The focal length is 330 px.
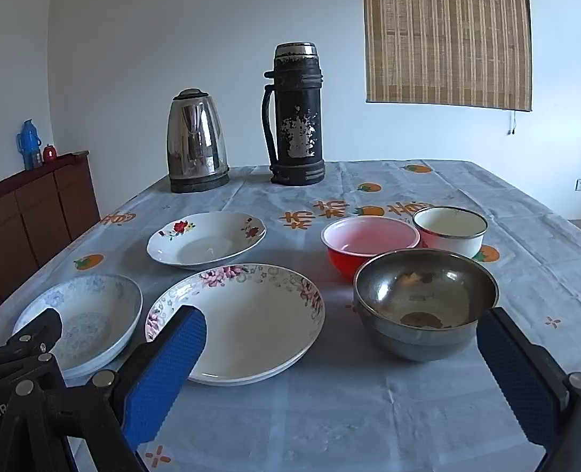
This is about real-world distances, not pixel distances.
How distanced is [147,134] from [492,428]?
242.8cm

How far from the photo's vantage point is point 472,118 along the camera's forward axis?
70.67 inches

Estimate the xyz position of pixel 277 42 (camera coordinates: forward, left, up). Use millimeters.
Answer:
(1770, 116, 1177)

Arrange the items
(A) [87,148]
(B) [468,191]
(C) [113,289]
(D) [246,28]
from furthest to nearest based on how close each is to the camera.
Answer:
(A) [87,148] → (D) [246,28] → (B) [468,191] → (C) [113,289]

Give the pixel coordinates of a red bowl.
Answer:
(369, 242)

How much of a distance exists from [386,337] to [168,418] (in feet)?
0.62

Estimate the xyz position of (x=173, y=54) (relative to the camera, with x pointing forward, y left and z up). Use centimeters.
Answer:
(186.2, 83.5, 118.7)

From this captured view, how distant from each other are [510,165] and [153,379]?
7.974 ft

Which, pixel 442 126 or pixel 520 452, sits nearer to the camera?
pixel 520 452

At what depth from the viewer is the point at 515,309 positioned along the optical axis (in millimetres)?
291

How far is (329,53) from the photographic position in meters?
1.76

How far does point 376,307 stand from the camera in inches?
11.47

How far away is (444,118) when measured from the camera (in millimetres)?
1829

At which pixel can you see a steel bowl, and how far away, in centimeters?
(426, 303), 29.0 centimeters

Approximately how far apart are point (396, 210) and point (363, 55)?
1.58 metres

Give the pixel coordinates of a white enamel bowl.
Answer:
(451, 229)

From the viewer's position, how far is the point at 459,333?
0.692 feet

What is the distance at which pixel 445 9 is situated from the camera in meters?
1.54

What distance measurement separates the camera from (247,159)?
210.0 cm

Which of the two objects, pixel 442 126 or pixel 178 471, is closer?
pixel 178 471
